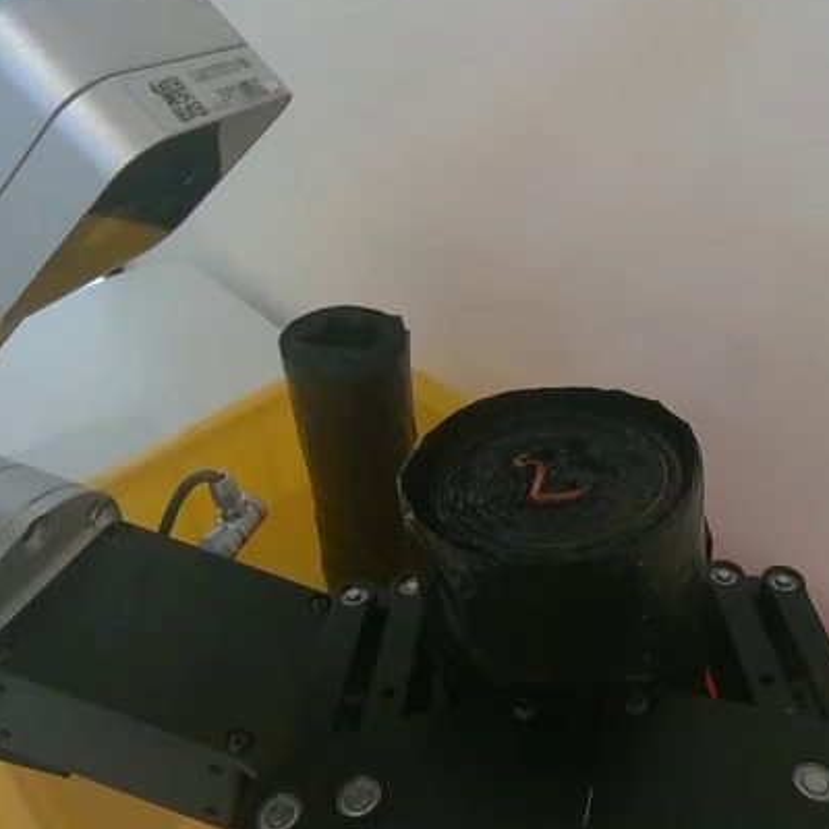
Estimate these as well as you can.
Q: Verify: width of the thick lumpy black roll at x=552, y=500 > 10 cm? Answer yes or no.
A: No
